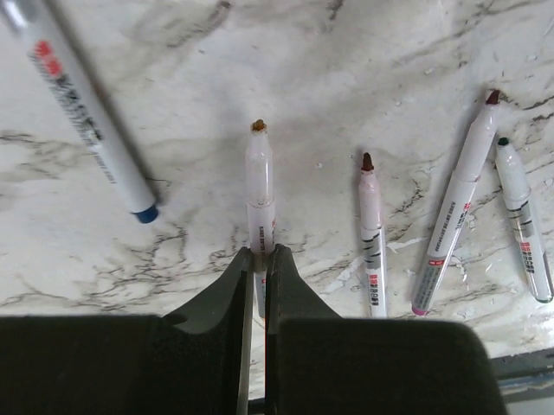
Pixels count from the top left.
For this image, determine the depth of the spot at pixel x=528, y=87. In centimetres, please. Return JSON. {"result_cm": 11}
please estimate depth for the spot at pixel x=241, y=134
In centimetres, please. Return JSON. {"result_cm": 12}
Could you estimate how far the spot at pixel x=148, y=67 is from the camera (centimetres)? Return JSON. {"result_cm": 10}
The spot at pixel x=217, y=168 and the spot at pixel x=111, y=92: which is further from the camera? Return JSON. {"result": "spot at pixel x=217, y=168"}
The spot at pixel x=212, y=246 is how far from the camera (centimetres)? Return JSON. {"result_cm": 16}
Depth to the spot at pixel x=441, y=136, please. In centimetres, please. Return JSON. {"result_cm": 12}
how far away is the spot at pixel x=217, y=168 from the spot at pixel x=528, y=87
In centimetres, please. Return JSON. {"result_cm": 11}
